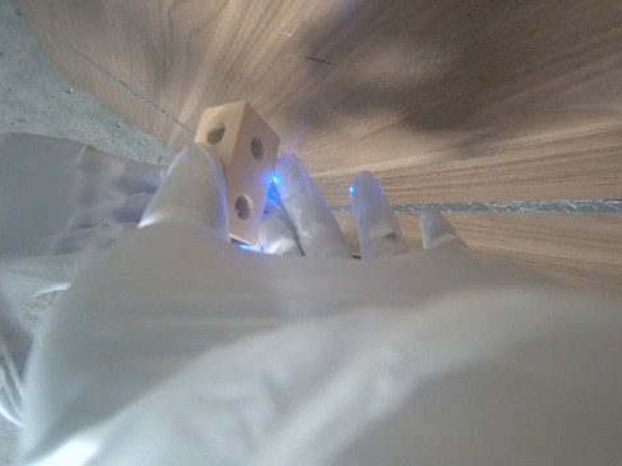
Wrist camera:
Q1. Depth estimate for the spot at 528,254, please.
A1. Roughly 12.0 inches from the viewpoint.

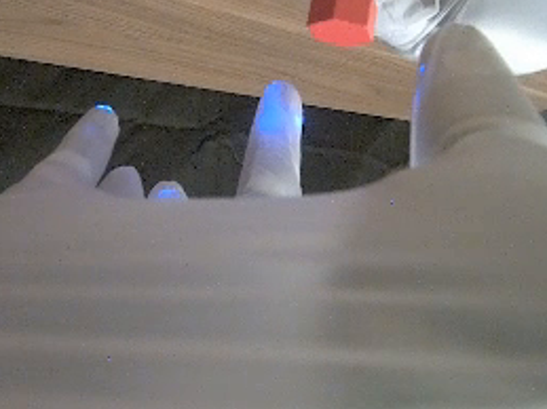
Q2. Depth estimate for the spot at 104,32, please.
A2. Roughly 17.8 inches from the viewpoint.

